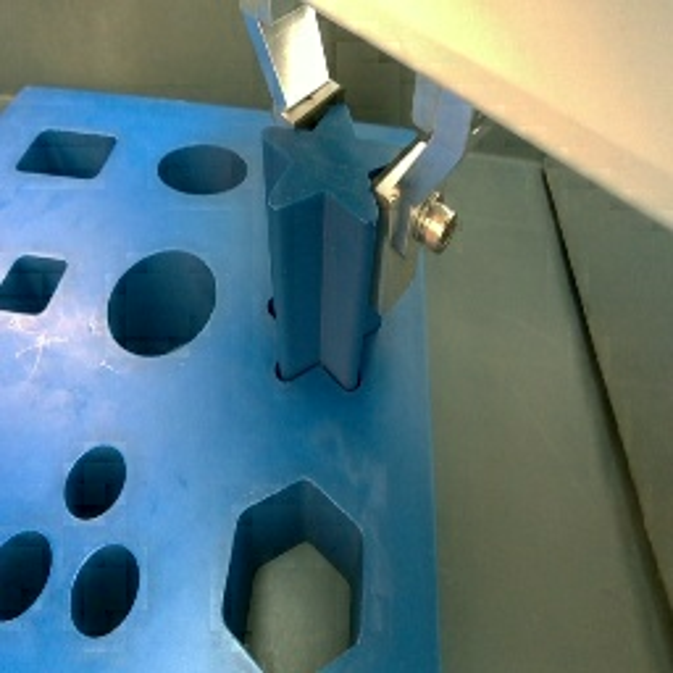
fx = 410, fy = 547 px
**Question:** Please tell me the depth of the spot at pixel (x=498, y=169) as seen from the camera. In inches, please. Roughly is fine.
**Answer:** I'd say 12 in.

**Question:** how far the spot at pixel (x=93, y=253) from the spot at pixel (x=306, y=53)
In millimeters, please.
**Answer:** Just about 116 mm.

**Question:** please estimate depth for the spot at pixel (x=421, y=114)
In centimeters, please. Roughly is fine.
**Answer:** The depth is 10 cm.

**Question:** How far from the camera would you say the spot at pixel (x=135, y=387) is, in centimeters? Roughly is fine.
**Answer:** Approximately 15 cm.

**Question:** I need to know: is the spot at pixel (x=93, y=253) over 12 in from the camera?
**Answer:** No.

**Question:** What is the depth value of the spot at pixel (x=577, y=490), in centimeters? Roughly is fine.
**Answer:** Estimated at 19 cm.

